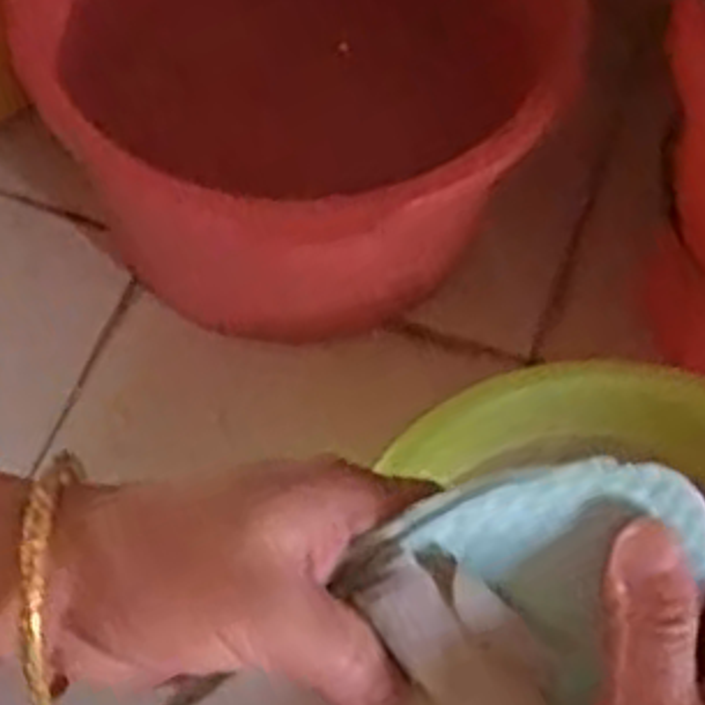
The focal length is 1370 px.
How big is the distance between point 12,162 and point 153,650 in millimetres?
781

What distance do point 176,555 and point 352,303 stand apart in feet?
2.050

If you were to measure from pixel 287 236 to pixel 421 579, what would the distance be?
503mm

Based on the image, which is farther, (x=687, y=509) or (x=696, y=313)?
(x=696, y=313)

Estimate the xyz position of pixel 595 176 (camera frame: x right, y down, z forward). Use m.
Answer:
(0.182, -0.131, 1.049)

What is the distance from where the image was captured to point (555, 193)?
1.062 m

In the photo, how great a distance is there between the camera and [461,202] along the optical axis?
85.8cm

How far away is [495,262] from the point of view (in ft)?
3.522

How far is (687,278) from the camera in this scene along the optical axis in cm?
98.9

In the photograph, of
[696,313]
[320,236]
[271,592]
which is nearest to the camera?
[271,592]

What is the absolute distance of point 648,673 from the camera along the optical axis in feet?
1.079

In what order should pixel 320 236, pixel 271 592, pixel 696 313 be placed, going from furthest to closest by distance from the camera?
pixel 696 313 > pixel 320 236 > pixel 271 592

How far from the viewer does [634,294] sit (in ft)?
3.318

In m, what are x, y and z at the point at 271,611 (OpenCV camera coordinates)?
(-0.020, 0.062, 0.326)

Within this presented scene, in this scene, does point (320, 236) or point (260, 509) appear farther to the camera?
point (320, 236)

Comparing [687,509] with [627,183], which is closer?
[687,509]

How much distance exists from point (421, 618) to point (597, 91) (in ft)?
2.515

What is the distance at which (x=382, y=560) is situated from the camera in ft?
1.125

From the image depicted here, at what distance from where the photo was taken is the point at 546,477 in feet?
1.124

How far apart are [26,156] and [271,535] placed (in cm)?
77.7

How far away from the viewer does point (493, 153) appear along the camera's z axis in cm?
81.7

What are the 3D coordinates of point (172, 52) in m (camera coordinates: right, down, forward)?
(-0.154, -0.255, 1.167)

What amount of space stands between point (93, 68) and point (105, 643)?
926mm
